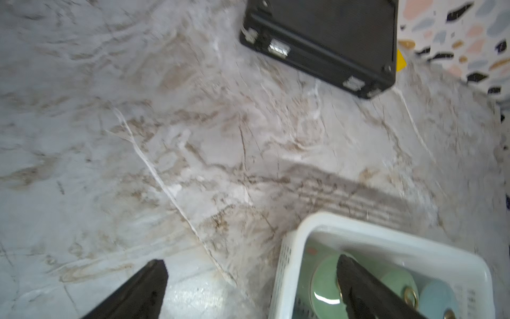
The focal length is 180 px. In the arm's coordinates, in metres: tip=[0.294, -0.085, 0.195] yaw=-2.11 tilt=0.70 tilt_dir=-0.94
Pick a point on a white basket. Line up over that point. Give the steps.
White basket: at (433, 253)
Spot straight below the gripper: (214, 222)
Gap right in the picture ≈ 0.289 m
Gap up in the picture ≈ -0.038 m
Picture right, in the arm's axes = (cos(yaw), sin(yaw)) = (cos(-2.11), sin(-2.11)) = (-0.513, -0.858)
Picture up, in the arm's axes = (-sin(yaw), cos(yaw)) = (0.858, -0.513)
Move = gap right × picture right + gap up × picture up = 0.289 × (-0.513, -0.858) + (-0.038) × (0.858, -0.513) = (-0.181, -0.228) m
Target = tip + move = (0.294, -0.085) + (-0.181, -0.228) = (0.113, -0.313) m
Length of the move = √((-0.181)² + (-0.228)²) = 0.291 m
Lined up before moving (within 0.02 m)? 0.291 ≥ 0.02, so no
